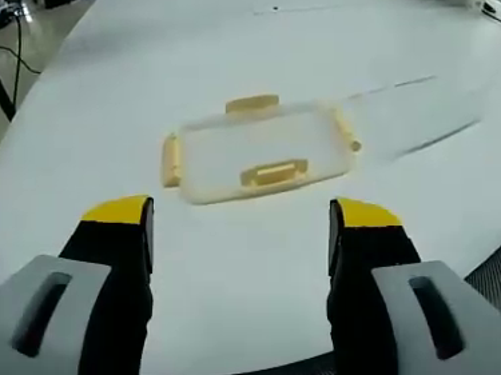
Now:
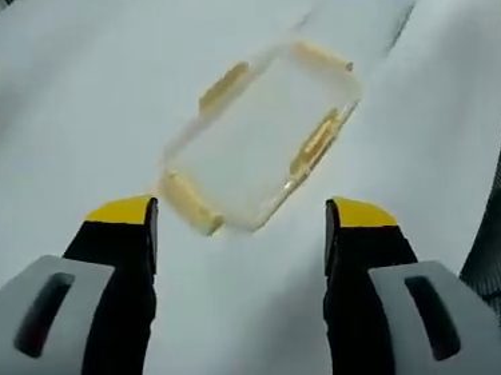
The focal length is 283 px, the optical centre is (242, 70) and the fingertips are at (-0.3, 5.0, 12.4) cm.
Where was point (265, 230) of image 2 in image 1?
[204, 209]
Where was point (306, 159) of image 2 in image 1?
[258, 181]
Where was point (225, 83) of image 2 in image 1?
[252, 103]
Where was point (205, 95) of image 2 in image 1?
[232, 101]
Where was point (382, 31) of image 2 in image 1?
[414, 136]
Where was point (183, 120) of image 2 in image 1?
[210, 112]
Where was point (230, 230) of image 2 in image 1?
[179, 193]
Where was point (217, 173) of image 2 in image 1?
[202, 155]
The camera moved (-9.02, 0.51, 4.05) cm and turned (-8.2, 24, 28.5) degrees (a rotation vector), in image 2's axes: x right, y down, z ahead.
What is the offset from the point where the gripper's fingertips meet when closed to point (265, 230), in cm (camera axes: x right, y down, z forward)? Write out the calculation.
Same point in image 1: (204, 209)
Lens distortion: large, but it mostly cancels out here
Corrected for the turn = (204, 209) rotated by (8.2, -24, -28.5) degrees = (150, 204)
Shift in x = 150 − 265 = -115 px
Pixels from centre = 150 − 242 = -92 px
Depth = (focal length × move right − pixels from centre × move ahead) ÷ shift = (283 × (-9.02) − (-92) × 4.05) ÷ (-115) = (-2552.66 − (-372.6)) ÷ (-115) = -2180.06 ÷ (-115) = 19.0 cm
Right of the camera ≈ 1.7 cm
Down from the camera ≈ 12.2 cm
From the fingertips = (right, down, depth) − fingertips = (1.7, 12.2, 19.0) − (-0.3, 5.0, 12.4) = (2.0, 7.2, 6.6) cm
Between the fingers? no
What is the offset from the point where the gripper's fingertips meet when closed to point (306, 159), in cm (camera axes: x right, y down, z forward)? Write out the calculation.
Same point in image 1: (258, 181)
Lens distortion: small
Corrected for the turn = (258, 181) rotated by (8.2, -24, -28.5) degrees = (184, 148)
Shift in x = 184 − 306 = -122 px
Pixels from centre = 184 − 242 = -58 px
Depth = (focal length × move right − pixels from centre × move ahead) ÷ shift = (283 × (-9.02) − (-58) × 4.05) ÷ (-122) = (-2552.66 − (-234.9)) ÷ (-122) = -2317.76 ÷ (-122) = 19.0 cm
Right of the camera ≈ 4.6 cm
Down from the camera ≈ 6.3 cm
From the fingertips = (right, down, depth) − fingertips = (4.6, 6.3, 19.0) − (-0.3, 5.0, 12.4) = (4.9, 1.3, 6.6) cm
Between the fingers? no
